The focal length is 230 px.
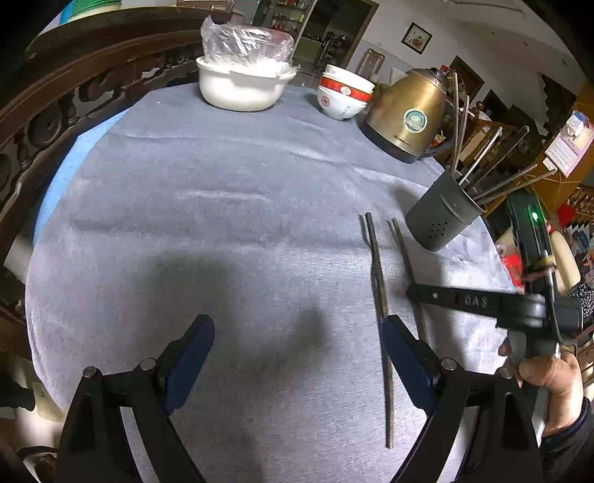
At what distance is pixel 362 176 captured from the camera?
0.321 metres

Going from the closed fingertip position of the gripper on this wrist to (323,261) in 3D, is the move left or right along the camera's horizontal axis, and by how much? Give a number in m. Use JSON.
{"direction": "right", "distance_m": 0.025}

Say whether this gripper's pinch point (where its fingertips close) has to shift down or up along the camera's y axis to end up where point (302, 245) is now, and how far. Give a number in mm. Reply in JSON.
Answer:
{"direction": "up", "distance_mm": 44}

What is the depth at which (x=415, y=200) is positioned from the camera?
0.344 meters

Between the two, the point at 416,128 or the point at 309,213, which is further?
the point at 416,128

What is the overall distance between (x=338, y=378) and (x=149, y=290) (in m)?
0.156

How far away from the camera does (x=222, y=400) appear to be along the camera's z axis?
122mm

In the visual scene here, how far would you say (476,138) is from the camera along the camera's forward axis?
2046 mm

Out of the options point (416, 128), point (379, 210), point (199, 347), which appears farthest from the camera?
point (416, 128)

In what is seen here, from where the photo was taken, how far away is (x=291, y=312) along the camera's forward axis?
0.172 m

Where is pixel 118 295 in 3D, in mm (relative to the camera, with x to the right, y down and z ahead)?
(-132, 30, 129)

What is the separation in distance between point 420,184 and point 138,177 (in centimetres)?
47.6

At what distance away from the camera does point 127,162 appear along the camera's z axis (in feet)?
0.635

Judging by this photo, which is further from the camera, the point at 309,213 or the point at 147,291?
the point at 309,213

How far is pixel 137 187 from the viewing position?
18.3 centimetres

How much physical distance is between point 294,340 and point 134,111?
408 mm

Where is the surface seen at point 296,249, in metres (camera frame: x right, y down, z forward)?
(0.000, -0.005, 0.206)

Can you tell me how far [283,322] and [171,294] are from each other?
0.086 meters

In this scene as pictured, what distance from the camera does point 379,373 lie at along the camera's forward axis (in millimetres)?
166

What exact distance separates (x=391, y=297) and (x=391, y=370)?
7.5 cm

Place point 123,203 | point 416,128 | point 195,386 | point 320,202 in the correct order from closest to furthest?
point 195,386
point 123,203
point 320,202
point 416,128

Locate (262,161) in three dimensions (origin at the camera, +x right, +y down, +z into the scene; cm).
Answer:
(-4.2, -11.4, 26.2)

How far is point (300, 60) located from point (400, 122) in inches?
185.03

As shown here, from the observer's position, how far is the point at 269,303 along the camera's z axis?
0.560 feet

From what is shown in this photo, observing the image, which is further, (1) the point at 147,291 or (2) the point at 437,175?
(2) the point at 437,175

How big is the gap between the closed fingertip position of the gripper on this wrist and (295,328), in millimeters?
42

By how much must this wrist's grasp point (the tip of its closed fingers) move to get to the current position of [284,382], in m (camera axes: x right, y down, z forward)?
(-0.008, 0.054, 0.011)
